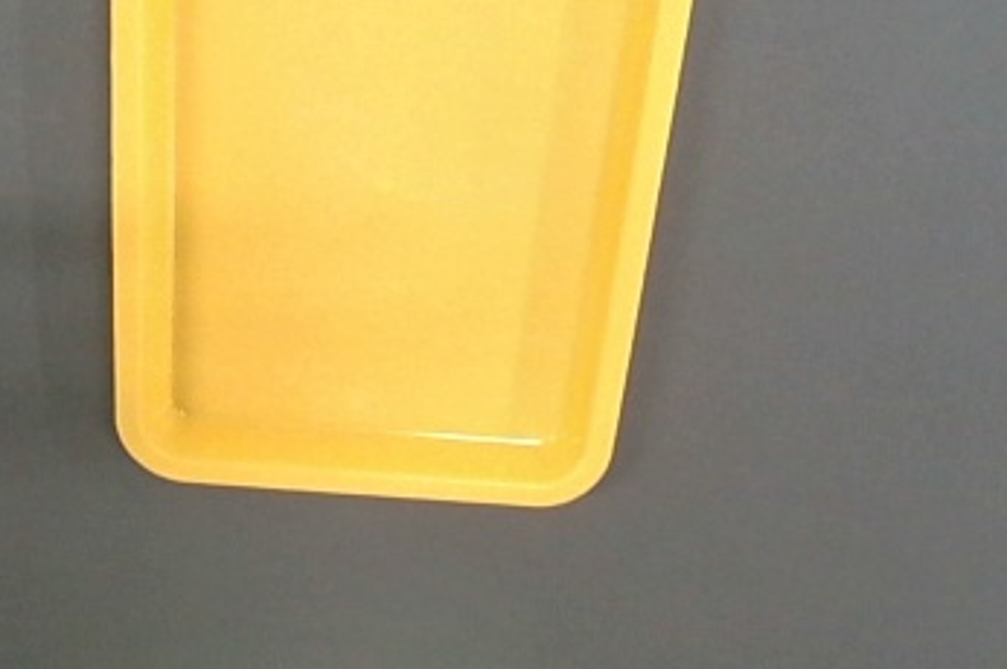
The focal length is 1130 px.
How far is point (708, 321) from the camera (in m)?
0.612
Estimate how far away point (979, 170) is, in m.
0.581
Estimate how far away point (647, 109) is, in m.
0.541
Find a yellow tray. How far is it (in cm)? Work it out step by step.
Location: (403, 45)
Edge pixels: (114, 138), (656, 191)
Size in pixels = √((656 − 114)² + (191 − 138)²) = 545 px
True size ≈ 26.6 cm
Distance from the camera = focal length × true size / size in pixels = 1130 × 26.6 / 545 = 55.2 cm
